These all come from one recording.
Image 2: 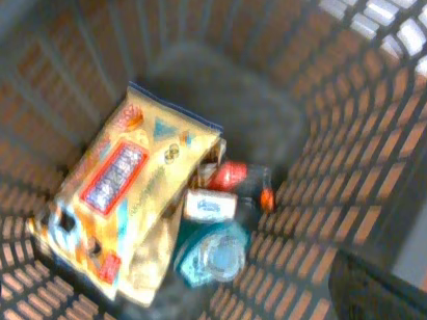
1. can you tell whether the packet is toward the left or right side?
left
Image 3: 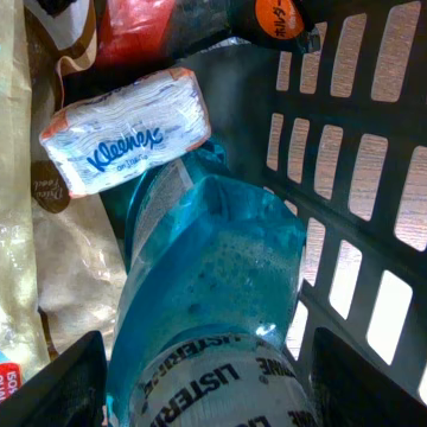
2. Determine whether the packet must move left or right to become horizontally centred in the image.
right
